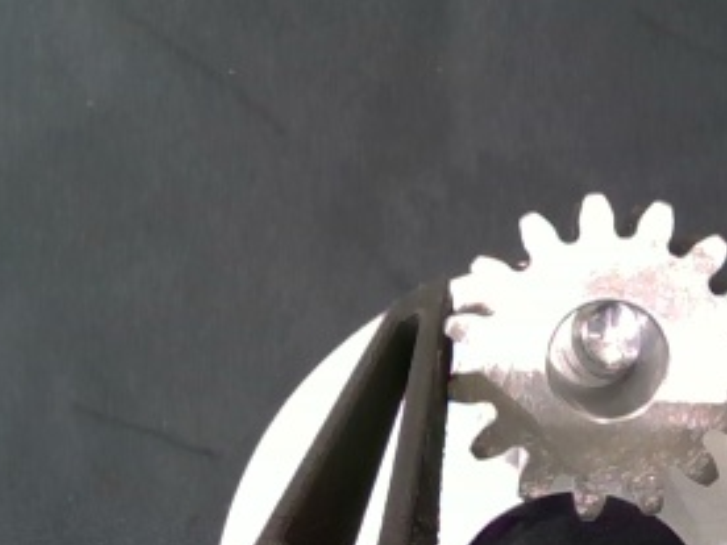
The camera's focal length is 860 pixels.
[request] Depth ordering question: the smaller gear at (601, 380) in front of the surface at (291, 283) relative to the camera? Answer yes or no.
[reply] yes
[request] The surface at (56, 254) and the surface at (504, 322): which one is nearer to the camera?
[reply] the surface at (504, 322)
[request] When you look at this photo, can you tell me which of the two, the surface at (53, 211) or the surface at (504, 383), is positioned farther away from the camera that took it?
[reply] the surface at (53, 211)
[request] How far off is the surface at (446, 130) from whoever took this picture? [metres]
[reply] 0.172 m
[request] Estimate the camera's range to the surface at (93, 443). [metres]
[reply] 0.180 m
[request] I want to know how far the surface at (504, 383) is from the smaller gear at (601, 380). [metres]
[reply] 0.013 m
